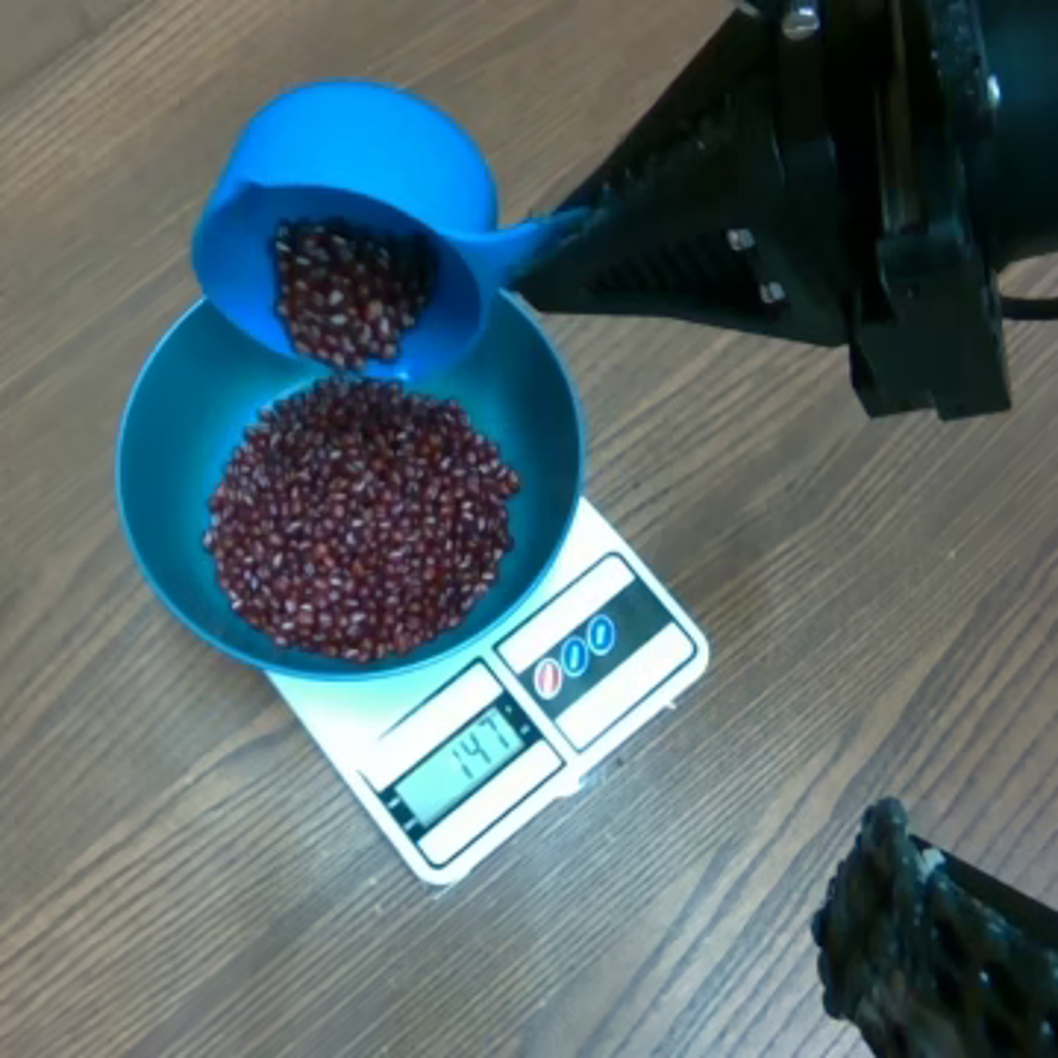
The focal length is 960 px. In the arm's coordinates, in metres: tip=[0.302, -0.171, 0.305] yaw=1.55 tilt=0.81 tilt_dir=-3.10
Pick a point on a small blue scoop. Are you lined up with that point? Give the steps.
Small blue scoop: at (354, 157)
Spot straight below the gripper: (433, 879)
Error right in the picture ≈ -0.017 m
Error up in the picture ≈ 0.169 m
Picture right, in the arm's axes = (cos(yaw), sin(yaw)) = (cos(1.55), sin(1.55)) = (0.021, 1.000)
Picture up, in the arm's axes = (-sin(yaw), cos(yaw)) = (-1.000, 0.021)
Move = error right · picture right + error up · picture up = -0.017 · (0.021, 1.000) + 0.169 · (-1.000, 0.021) = (-0.169, -0.013) m
Goal = tip + move = (0.302, -0.171) + (-0.169, -0.013) = (0.133, -0.184) m
Length of the move = √((-0.169)² + (-0.013)²) = 0.169 m
Lined up (within 0.02 m)? 0.169 ≥ 0.02, so no
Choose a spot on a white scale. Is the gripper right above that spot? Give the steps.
White scale: at (465, 739)
Spot straight below the gripper: (433, 879)
Error right in the picture ≈ 0.013 m
Error up in the picture ≈ 0.054 m
Picture right, in the arm's axes = (cos(yaw), sin(yaw)) = (cos(1.55), sin(1.55)) = (0.021, 1.000)
Picture up, in the arm's axes = (-sin(yaw), cos(yaw)) = (-1.000, 0.021)
Move = error right · picture right + error up · picture up = 0.013 · (0.021, 1.000) + 0.054 · (-1.000, 0.021) = (-0.054, 0.014) m
Goal = tip + move = (0.302, -0.171) + (-0.054, 0.014) = (0.248, -0.157) m
Length of the move = √((-0.054)² + 0.014²) = 0.056 m
Lined up (within 0.02 m)? 0.056 ≥ 0.02, so no
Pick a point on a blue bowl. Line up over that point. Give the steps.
Blue bowl: at (210, 380)
Spot straight below the gripper: (433, 879)
Error right in the picture ≈ -0.088 m
Error up in the picture ≈ 0.185 m
Picture right, in the arm's axes = (cos(yaw), sin(yaw)) = (cos(1.55), sin(1.55)) = (0.021, 1.000)
Picture up, in the arm's axes = (-sin(yaw), cos(yaw)) = (-1.000, 0.021)
Move = error right · picture right + error up · picture up = -0.088 · (0.021, 1.000) + 0.185 · (-1.000, 0.021) = (-0.187, -0.084) m
Goal = tip + move = (0.302, -0.171) + (-0.187, -0.084) = (0.115, -0.255) m
Length of the move = √((-0.187)² + (-0.084)²) = 0.205 m
Already lined up (within 0.02 m)? 0.205 ≥ 0.02, so no
